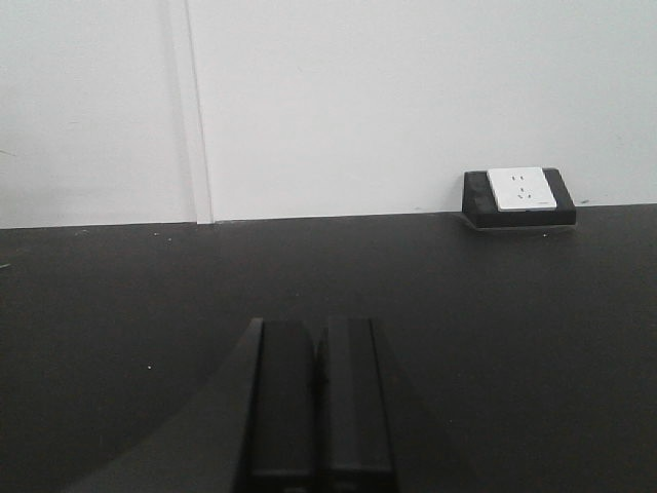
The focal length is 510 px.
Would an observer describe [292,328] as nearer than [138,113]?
Yes

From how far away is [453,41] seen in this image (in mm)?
746

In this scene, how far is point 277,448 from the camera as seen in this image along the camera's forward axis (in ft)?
0.261

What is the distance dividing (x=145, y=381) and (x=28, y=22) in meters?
0.591

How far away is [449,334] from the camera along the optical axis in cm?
47.6

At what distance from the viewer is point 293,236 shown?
74.3 centimetres

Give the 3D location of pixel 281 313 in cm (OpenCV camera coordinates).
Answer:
(-3.8, 9.2, 52.4)

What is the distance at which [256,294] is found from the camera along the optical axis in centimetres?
56.9

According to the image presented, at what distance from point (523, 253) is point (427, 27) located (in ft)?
1.147

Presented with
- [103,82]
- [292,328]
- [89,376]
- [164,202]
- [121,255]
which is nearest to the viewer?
[292,328]

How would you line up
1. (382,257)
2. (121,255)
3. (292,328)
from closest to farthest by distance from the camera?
(292,328) < (382,257) < (121,255)

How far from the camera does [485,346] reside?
1.489 feet

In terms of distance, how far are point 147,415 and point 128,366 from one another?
0.252ft

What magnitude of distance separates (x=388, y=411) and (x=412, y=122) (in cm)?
73.6

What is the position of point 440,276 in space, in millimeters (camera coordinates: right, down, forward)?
(143, 61, 595)

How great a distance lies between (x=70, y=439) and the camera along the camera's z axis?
0.362m

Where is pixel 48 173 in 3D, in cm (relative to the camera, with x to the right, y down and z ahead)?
(-42.4, -8.1, 80.5)

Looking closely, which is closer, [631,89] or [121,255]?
[121,255]

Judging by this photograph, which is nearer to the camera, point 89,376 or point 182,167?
point 89,376

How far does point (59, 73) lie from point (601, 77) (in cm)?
80.4

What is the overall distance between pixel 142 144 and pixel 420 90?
435mm

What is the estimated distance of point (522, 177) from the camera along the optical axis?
0.779 metres

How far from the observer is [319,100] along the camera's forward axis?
774mm
